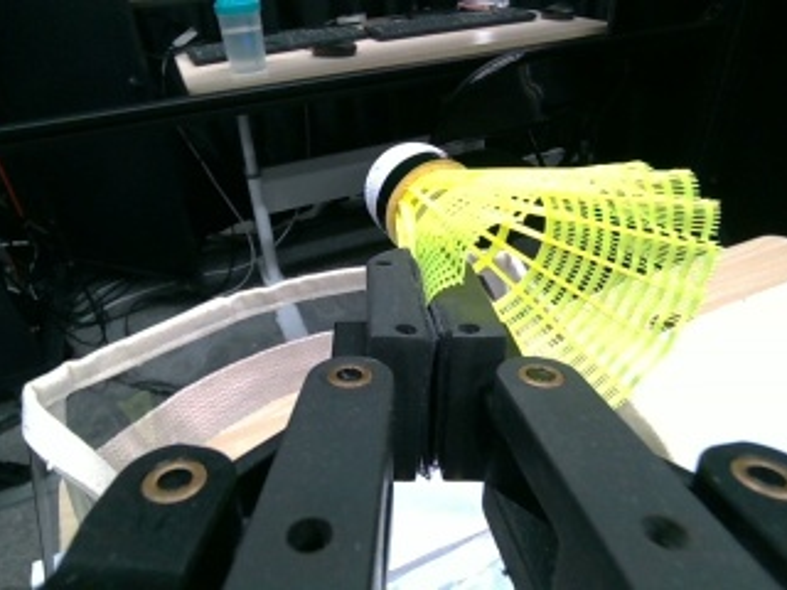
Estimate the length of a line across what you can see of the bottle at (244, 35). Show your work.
Actual size ≈ 8.7 cm
Endpoints: (221, 38), (263, 33)
Apparent size = sqrt((263 - 221)^2 + (38 - 33)^2) = 42 px
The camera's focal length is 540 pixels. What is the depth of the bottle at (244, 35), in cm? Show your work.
Depth = focal length * actual size / apparent size = 540 * 8.7 / 42 = 111.9 cm
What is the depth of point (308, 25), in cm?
178.3
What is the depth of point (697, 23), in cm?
116.2
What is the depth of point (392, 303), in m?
0.093
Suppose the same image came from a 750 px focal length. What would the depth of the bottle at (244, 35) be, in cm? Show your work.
Depth = focal length * actual size / apparent size = 750 * 8.7 / 42 = 155.4 cm
